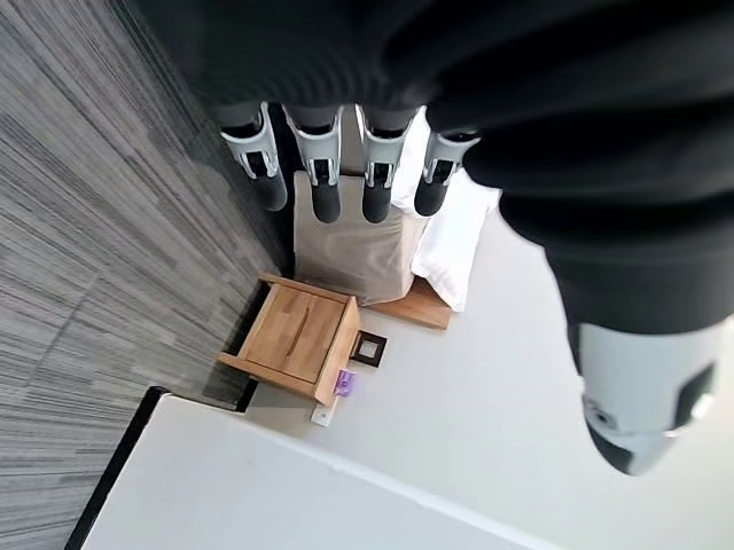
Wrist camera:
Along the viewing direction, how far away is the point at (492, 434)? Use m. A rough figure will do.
1.39 m
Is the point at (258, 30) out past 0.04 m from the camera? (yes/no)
Yes
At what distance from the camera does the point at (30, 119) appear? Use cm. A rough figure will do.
62 cm
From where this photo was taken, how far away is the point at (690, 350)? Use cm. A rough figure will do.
9 cm
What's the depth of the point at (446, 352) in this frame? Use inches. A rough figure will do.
61 in
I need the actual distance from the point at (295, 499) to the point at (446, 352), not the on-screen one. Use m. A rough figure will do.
0.86 m
